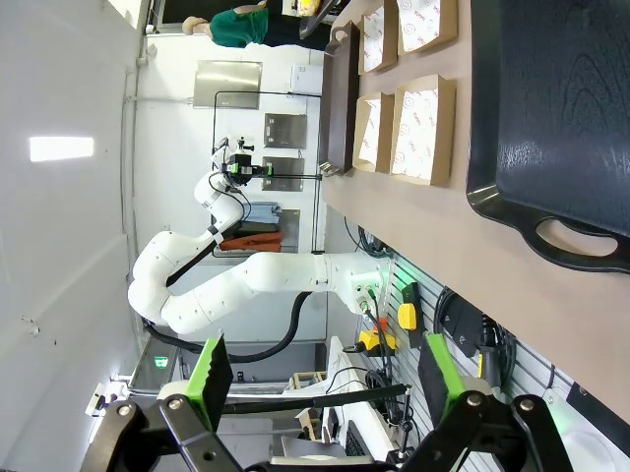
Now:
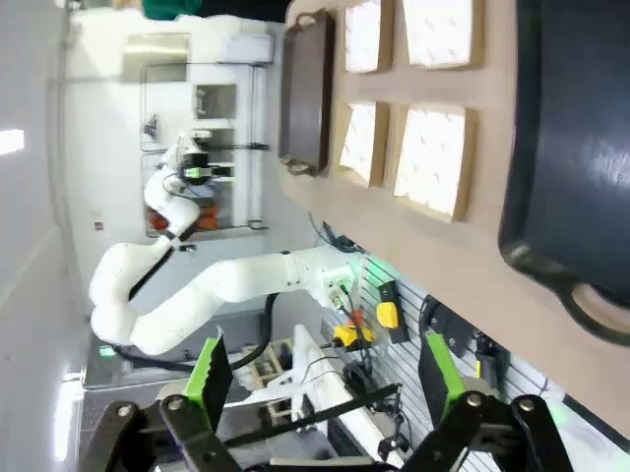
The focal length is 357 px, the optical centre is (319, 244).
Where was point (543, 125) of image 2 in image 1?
[503, 74]
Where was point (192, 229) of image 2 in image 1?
[235, 228]
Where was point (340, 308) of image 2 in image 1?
[366, 312]
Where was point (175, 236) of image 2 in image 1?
[218, 231]
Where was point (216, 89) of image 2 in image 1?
[286, 119]
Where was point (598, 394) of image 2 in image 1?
[579, 358]
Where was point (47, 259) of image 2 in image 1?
[109, 264]
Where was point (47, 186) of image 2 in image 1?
[116, 196]
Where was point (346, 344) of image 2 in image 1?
[367, 348]
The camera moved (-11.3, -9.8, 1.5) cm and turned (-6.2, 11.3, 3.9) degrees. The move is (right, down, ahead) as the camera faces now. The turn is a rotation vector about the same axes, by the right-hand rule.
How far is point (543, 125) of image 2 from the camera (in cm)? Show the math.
Same point in image 1: (503, 74)
Lens distortion: too large to triangulate
Estimated depth ≈ 29.8 cm
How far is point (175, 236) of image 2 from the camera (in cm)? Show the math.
Same point in image 1: (218, 231)
Lens distortion: too large to triangulate
Estimated depth ≈ 100.0 cm
